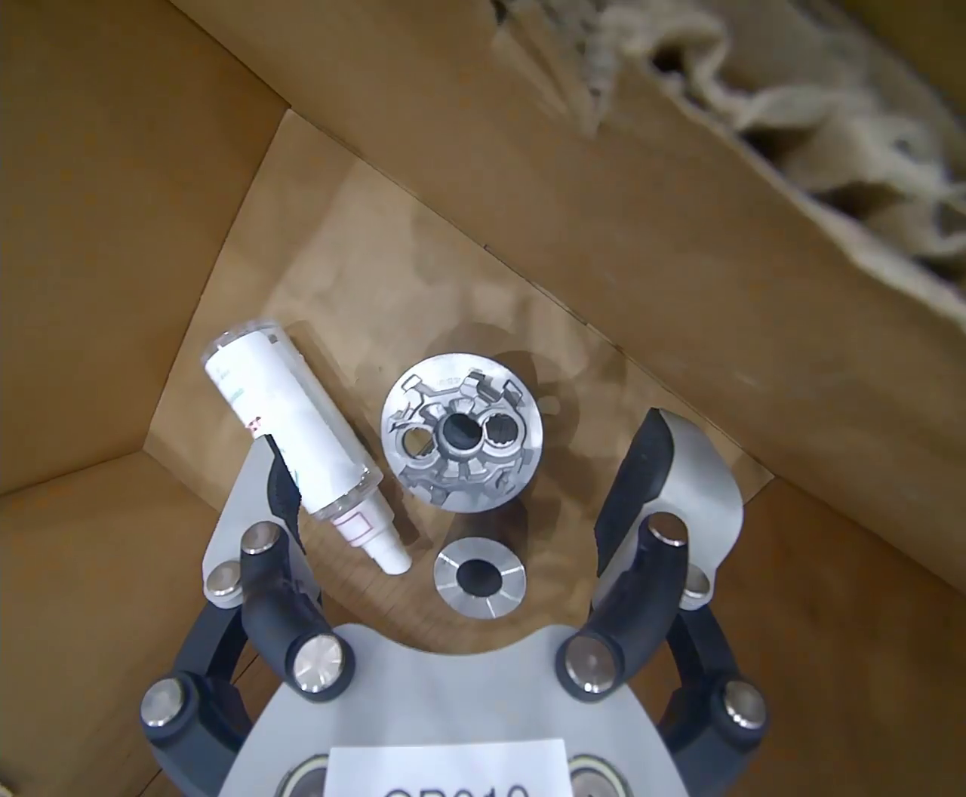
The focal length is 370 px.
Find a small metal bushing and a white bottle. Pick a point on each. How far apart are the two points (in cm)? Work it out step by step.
Small metal bushing: at (479, 576), depth ≈ 14.6 cm
White bottle: at (294, 430), depth ≈ 15.7 cm
Offset across the image ≈ 9.9 cm
Depth offset = 15.7 - 14.6 = 1.1 cm
Total distance = sqrt(offset across the image^2 + depth offset^2) = sqrt(9.9^2 + 1.1^2) = 10.0 cm
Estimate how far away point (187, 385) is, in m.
0.202
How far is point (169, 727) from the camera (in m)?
0.055
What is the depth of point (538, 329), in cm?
16.8
